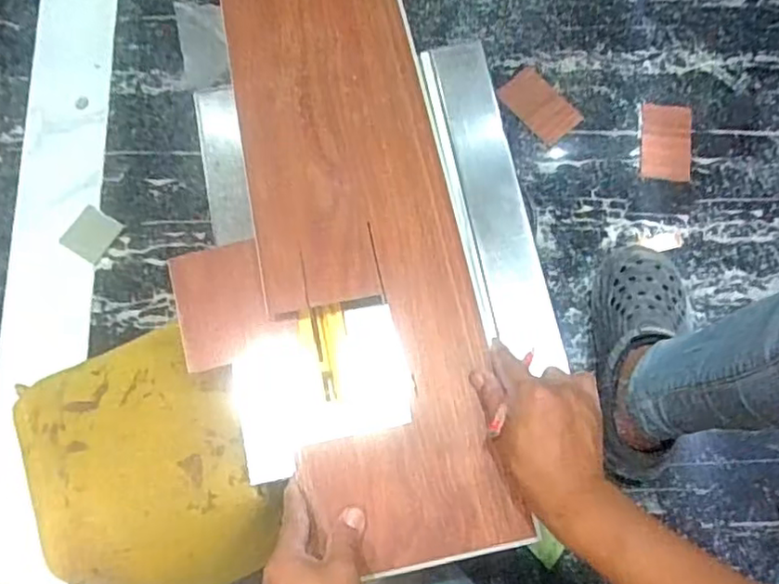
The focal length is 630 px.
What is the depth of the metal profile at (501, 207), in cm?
60.2
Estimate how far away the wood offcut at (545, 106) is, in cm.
93.3
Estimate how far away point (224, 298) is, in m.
0.57
